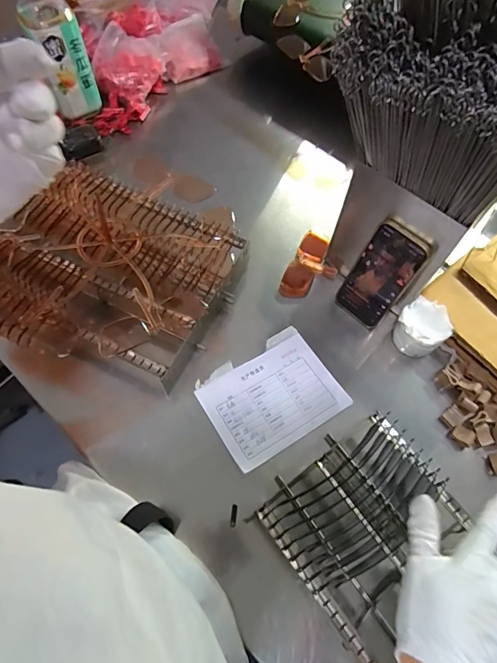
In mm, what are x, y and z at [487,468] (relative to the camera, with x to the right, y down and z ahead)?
(313, 180, 534)

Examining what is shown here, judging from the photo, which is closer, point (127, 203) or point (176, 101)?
point (127, 203)

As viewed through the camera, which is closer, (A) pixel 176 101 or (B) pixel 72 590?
(B) pixel 72 590

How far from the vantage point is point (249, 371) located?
57.1cm

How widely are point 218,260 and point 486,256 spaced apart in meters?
0.422

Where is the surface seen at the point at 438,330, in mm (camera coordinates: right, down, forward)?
(260, -1, 559)

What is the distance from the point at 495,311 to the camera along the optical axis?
604mm

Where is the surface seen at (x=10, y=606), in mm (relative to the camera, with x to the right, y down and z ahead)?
(-116, 134, 200)

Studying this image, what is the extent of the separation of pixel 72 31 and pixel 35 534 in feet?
2.466

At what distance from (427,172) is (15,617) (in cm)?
49.3

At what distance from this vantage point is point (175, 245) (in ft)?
1.801

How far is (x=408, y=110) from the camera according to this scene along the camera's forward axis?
1.279 feet

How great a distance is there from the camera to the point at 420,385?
60.4 cm

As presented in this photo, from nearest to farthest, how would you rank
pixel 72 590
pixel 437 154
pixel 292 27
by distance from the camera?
pixel 72 590 → pixel 437 154 → pixel 292 27

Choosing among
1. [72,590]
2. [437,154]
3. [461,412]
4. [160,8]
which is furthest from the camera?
[160,8]

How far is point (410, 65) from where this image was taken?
1.223 feet

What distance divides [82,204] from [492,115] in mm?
493

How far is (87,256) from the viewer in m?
0.528

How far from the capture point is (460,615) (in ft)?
0.956

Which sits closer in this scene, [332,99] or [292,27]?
[292,27]

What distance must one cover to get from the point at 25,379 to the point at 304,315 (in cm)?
44.0

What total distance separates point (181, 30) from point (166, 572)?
1.029 m

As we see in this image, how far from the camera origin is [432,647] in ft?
0.913
